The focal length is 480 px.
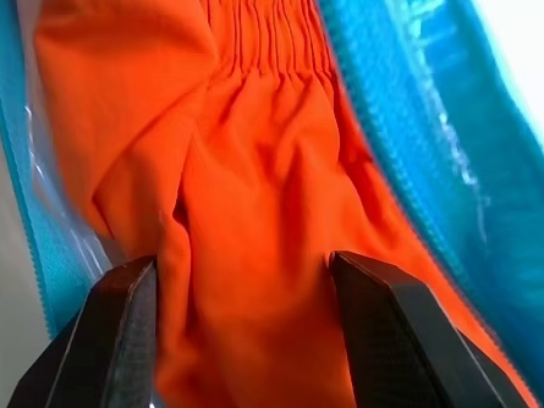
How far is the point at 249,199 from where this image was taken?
107mm

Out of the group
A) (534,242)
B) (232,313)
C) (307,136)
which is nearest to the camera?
(534,242)

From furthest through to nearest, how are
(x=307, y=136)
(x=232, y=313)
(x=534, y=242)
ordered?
(x=307, y=136) → (x=232, y=313) → (x=534, y=242)

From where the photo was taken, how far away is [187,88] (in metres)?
0.102

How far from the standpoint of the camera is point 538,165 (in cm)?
7.0

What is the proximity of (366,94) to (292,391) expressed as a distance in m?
0.055

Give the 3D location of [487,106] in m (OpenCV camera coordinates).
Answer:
(0.032, -0.014, 0.075)

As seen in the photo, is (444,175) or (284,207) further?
(284,207)

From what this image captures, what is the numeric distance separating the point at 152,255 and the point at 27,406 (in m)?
0.040

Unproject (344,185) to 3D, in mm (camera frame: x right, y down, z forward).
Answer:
(18, -5, 123)

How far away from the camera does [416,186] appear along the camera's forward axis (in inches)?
3.14

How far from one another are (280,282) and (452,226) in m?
0.036

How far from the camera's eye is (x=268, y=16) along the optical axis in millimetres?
142

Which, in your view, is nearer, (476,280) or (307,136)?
(476,280)

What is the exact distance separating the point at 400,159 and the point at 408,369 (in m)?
0.032

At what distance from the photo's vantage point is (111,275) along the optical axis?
0.082m

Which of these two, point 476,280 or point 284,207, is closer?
point 476,280

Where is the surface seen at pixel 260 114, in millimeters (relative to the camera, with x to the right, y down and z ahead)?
(-3, -23, 125)

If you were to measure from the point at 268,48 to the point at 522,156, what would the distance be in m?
0.084

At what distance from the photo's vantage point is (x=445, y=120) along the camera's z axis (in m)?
0.078

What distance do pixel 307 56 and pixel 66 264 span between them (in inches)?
3.52

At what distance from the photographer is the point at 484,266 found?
0.249 feet

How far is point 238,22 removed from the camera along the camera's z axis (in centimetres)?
13.6
